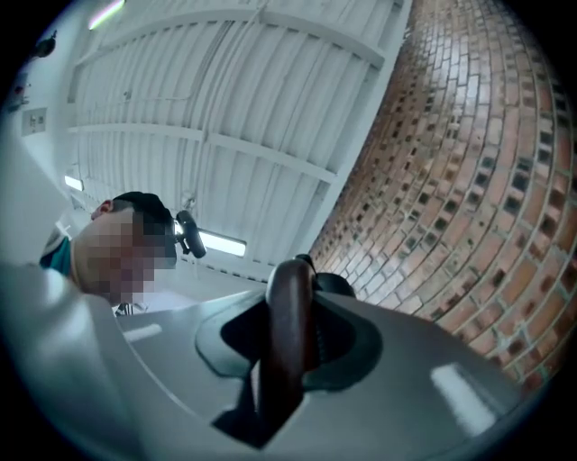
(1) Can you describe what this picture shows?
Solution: A fisheye view looking up past a pale grey surface and a dark reddish-brown object between black gripper parts, with a person in a dark cap on the left, a white ribbed ceiling above and a brick wall on the right.
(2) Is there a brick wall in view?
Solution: Yes, on the right side.
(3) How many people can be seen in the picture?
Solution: One person can be seen.
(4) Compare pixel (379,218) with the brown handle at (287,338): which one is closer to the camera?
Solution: brown handle at (287,338)
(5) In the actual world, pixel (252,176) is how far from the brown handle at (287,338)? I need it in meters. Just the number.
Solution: 1.55
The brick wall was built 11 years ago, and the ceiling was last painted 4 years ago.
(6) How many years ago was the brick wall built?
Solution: The brick wall was built 11 years ago.
